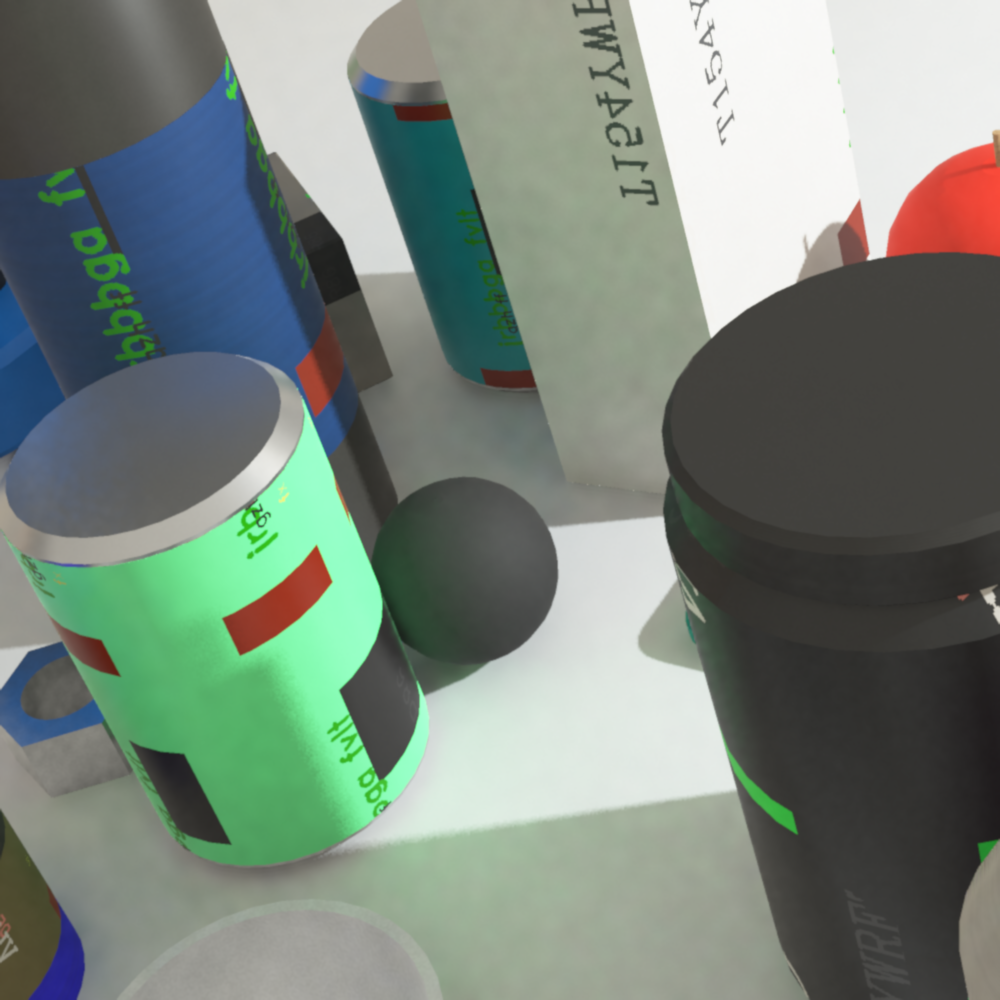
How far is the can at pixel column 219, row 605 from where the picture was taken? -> 44.0 centimeters.
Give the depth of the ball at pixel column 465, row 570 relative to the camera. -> It's roughly 50.0 centimeters from the lens.
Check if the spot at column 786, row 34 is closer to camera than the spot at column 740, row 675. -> no
